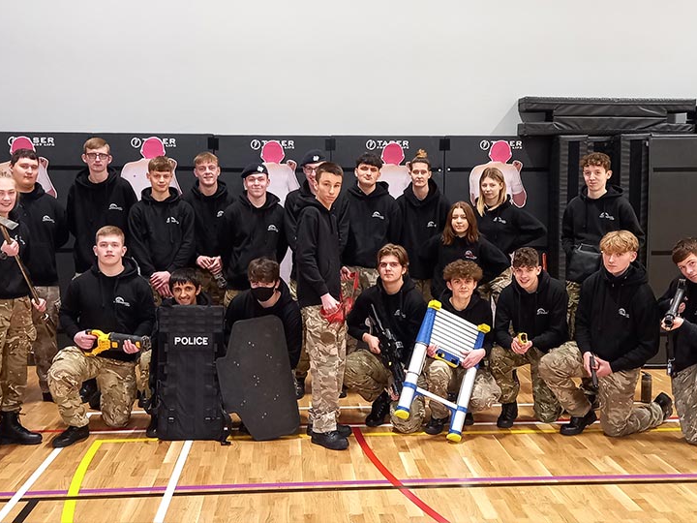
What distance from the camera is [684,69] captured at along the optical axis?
24.8ft

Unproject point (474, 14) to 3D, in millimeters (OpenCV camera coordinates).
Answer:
(1260, -2467, 7332)

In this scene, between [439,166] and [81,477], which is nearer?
[81,477]

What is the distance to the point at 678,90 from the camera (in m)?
7.58

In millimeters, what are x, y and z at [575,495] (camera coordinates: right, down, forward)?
(1170, 1205, 3792)

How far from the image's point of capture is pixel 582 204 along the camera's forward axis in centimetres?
551

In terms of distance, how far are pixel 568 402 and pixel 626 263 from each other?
97 centimetres

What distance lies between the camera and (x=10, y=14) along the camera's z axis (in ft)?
22.8

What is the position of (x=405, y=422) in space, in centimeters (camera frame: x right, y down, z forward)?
(37, 105, 477)

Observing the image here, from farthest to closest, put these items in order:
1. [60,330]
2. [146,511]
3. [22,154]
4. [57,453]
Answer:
[60,330]
[22,154]
[57,453]
[146,511]

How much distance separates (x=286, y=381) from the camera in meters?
4.78

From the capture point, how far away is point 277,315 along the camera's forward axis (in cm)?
487

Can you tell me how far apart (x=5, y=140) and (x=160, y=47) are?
1679 millimetres

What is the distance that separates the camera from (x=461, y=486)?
391 cm

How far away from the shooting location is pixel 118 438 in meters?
4.71

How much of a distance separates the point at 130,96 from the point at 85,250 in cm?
209

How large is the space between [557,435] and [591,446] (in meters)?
0.28

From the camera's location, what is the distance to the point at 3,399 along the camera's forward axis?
4550 millimetres

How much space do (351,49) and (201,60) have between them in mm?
1469

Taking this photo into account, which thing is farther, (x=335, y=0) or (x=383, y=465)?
(x=335, y=0)

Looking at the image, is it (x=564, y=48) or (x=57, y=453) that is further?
(x=564, y=48)

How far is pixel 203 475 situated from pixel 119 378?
1.13m

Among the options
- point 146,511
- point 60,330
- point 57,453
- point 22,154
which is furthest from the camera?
point 60,330
